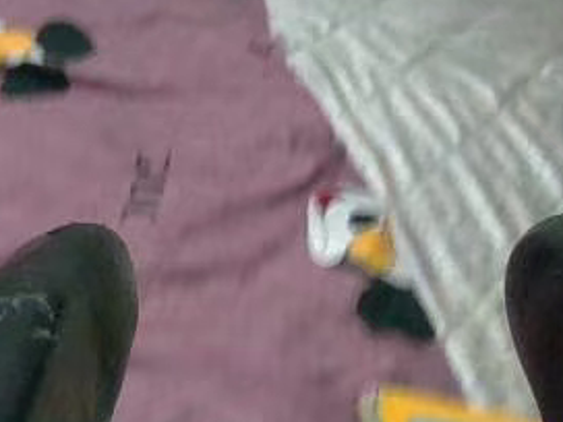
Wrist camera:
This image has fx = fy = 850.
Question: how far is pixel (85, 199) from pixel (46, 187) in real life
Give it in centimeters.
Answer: 2.9 cm

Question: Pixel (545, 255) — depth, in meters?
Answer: 0.098 m

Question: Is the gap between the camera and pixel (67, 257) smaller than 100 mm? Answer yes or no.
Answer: yes

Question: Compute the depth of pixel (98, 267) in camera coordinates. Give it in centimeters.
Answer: 8.9 cm

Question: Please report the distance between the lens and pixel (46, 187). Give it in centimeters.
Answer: 53.3 cm

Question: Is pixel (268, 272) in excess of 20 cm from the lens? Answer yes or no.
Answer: yes

